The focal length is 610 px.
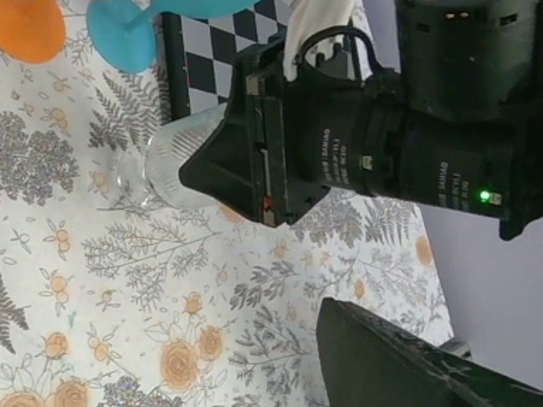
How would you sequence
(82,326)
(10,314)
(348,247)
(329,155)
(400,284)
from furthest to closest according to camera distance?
(400,284) → (348,247) → (82,326) → (10,314) → (329,155)

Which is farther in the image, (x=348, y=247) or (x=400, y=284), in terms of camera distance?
(x=400, y=284)

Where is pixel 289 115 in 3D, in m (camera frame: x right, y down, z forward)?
(0.008, -0.045, 0.323)

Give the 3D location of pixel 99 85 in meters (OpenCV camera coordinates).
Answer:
(-0.143, -0.098, 0.495)

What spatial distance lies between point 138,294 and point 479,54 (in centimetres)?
31.8

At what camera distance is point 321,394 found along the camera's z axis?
0.624 m

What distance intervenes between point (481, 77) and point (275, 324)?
38.7 centimetres

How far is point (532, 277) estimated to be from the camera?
2.757 ft

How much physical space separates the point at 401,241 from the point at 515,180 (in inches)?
21.40

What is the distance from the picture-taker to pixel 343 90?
32.5 cm

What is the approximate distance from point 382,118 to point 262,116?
0.203 feet

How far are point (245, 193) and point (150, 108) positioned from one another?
0.645 feet

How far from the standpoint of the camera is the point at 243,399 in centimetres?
53.8

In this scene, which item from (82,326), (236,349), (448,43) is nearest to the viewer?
(448,43)

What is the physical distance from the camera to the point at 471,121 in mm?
273

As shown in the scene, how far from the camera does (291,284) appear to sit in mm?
628

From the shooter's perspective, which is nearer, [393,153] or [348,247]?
[393,153]

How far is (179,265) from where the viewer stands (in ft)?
1.697

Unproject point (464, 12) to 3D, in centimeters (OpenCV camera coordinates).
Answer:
(6.6, -6.8, 23.6)

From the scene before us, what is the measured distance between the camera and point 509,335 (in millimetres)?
863

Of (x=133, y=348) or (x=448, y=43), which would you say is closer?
(x=448, y=43)

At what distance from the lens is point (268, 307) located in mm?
595

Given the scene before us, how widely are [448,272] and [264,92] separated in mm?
655
